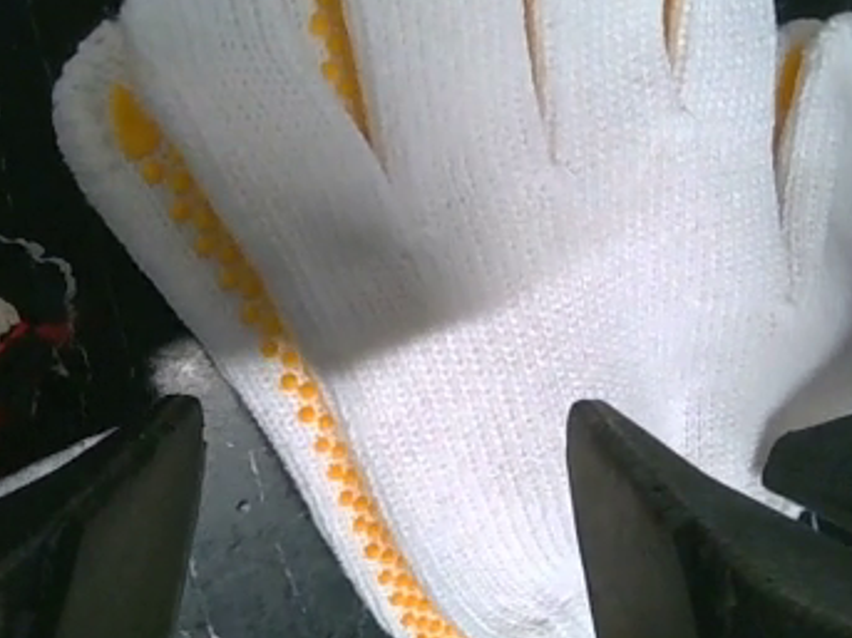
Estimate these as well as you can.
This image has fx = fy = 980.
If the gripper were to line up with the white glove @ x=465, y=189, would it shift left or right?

Right

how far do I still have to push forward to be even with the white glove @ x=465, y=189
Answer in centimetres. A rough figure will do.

3 cm

